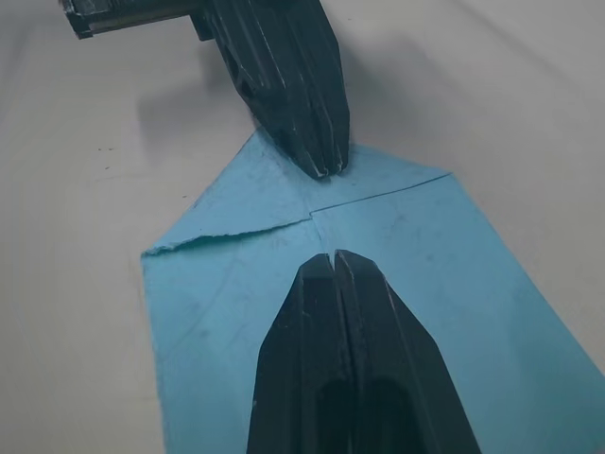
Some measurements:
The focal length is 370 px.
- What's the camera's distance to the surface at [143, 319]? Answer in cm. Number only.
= 10.3
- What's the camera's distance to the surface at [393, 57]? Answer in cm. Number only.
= 17.3
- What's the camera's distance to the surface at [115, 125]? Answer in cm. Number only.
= 15.6
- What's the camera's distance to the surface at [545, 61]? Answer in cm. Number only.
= 17.2
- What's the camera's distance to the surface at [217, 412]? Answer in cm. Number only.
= 8.6
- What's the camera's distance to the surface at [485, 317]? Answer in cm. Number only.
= 10.1
